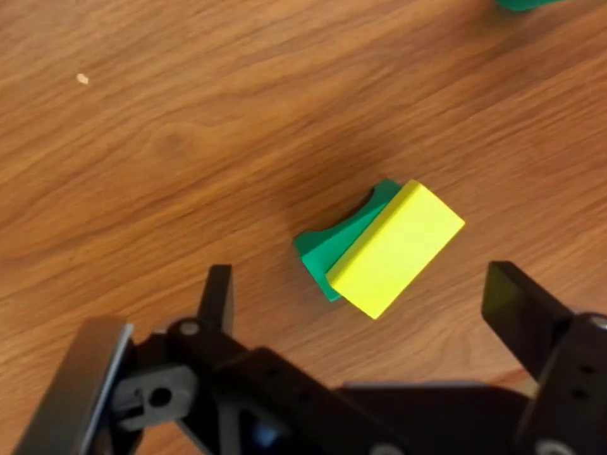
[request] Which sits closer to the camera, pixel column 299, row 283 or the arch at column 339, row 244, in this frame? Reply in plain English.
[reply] That would be the arch at column 339, row 244.
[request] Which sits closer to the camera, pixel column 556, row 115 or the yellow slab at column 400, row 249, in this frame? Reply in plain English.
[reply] That would be the yellow slab at column 400, row 249.
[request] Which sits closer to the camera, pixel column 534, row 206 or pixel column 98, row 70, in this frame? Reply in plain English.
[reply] That would be pixel column 98, row 70.
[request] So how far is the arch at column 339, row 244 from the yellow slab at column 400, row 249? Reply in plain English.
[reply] Around 0.029 m.
